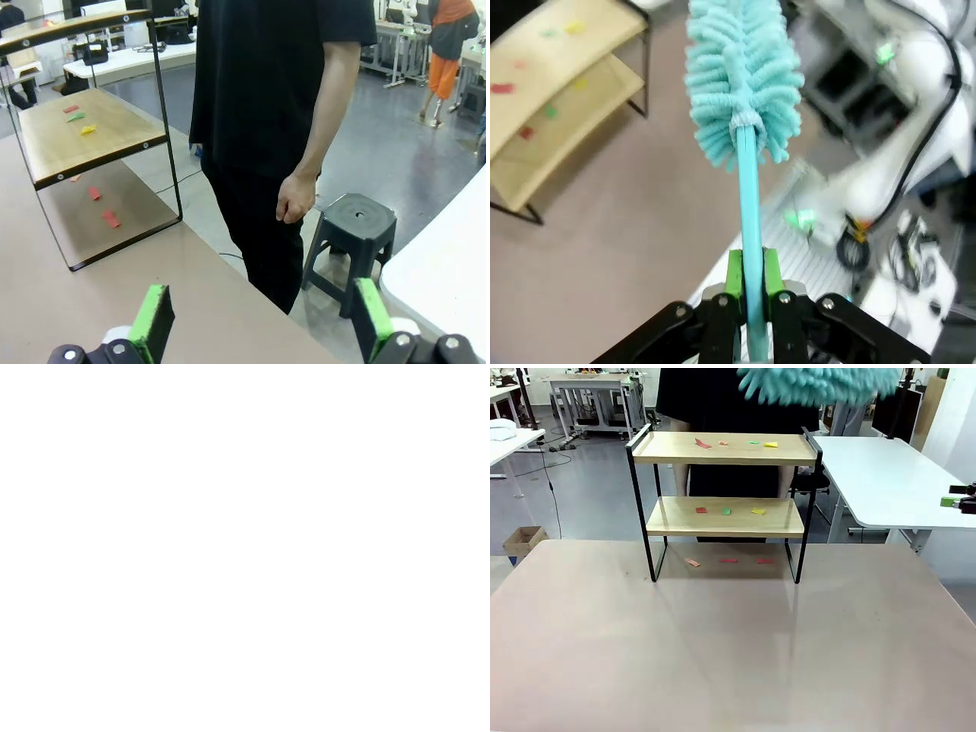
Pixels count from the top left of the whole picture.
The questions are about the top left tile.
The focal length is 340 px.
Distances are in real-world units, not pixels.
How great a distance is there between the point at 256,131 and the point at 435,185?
2.03 meters

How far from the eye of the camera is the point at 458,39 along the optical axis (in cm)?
255.8

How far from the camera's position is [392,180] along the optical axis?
226.6 centimetres

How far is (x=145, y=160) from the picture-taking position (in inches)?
102.49

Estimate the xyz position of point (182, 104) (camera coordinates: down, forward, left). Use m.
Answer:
(-0.810, 3.479, 0.630)

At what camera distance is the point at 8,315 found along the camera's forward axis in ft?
1.28

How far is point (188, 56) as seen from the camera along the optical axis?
6.359ft

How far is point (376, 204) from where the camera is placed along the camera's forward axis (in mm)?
1328

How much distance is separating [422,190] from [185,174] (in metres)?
1.67

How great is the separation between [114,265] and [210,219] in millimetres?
1447

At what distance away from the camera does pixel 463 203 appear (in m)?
0.58

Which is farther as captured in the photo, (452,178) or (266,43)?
(452,178)

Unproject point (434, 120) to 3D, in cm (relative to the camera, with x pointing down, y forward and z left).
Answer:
(-65.3, 312.9, -199.7)

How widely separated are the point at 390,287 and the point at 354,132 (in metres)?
2.72

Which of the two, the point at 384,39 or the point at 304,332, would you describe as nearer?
the point at 304,332

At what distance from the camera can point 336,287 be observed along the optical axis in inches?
54.40

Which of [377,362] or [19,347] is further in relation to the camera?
[19,347]

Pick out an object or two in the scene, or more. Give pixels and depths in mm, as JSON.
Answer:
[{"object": "shelf", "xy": [111, 140], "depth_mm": 485}, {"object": "black stool", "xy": [352, 227], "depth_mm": 1216}, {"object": "black shirt", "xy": [271, 65], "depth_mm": 616}]
